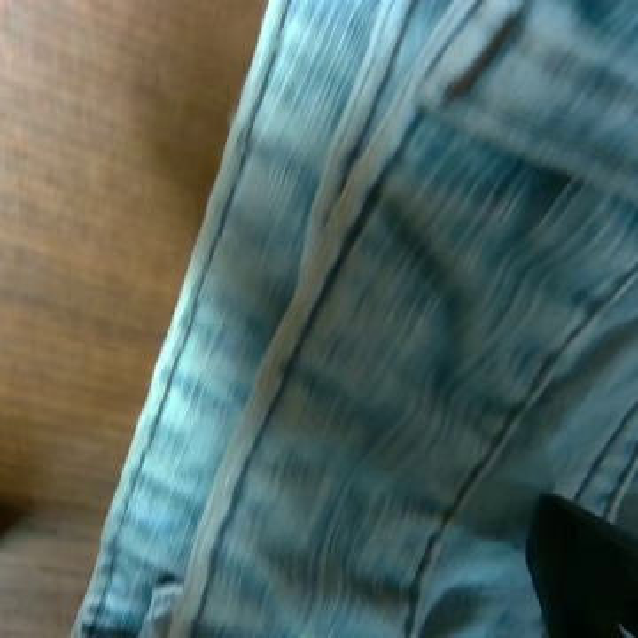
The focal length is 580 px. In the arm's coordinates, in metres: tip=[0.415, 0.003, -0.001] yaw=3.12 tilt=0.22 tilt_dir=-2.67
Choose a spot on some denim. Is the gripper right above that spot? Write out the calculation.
Denim: at (497, 319)
Where the gripper would land: (241, 490)
Offset right in the image ≈ 0.044 m
Offset up in the image ≈ 0.031 m
Image right, in the arm's axes = (cos(yaw), sin(yaw)) = (cos(3.12), sin(3.12)) = (-1.000, 0.022)
Image up, in the arm's axes = (-sin(yaw), cos(yaw)) = (-0.022, -1.000)
Move = offset right × image right + offset up × image up = 0.044 × (-1.000, 0.022) + 0.031 × (-0.022, -1.000) = (-0.045, -0.030) m
Goal = tip + move = (0.415, 0.003) + (-0.045, -0.030) = (0.370, -0.027) m
Distance to move = √((-0.045)² + (-0.030)²) = 0.054 m
Lined up (within 0.02 m)? 0.054 ≥ 0.02, so no
